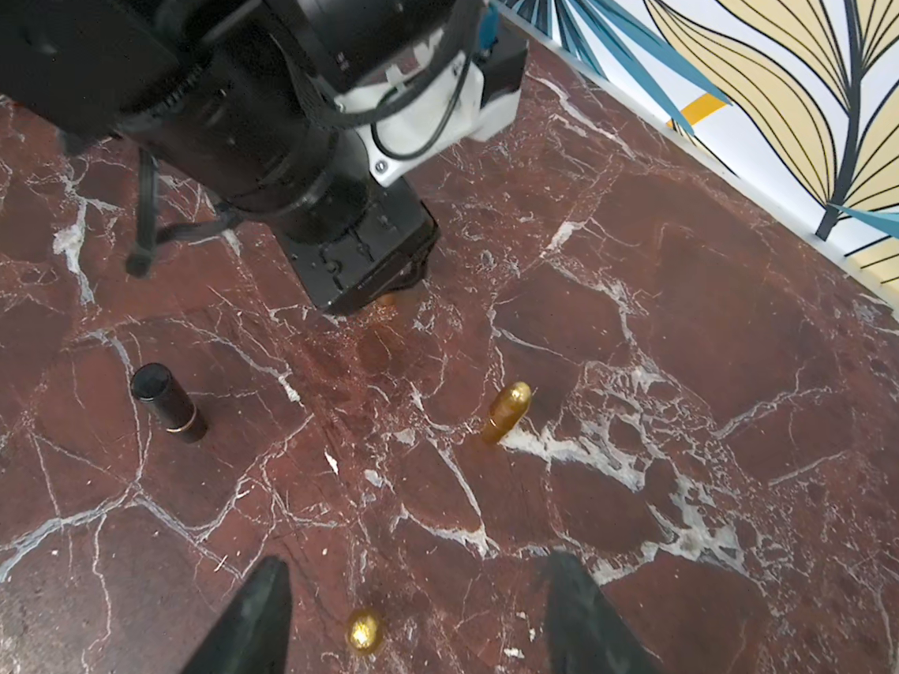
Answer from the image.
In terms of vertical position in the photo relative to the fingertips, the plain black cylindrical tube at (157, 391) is further up.
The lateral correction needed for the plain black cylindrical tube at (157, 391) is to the left.
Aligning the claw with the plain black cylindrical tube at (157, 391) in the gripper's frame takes 0.131 m to the left and 0.079 m down.
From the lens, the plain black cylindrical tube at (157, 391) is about 0.268 m away.
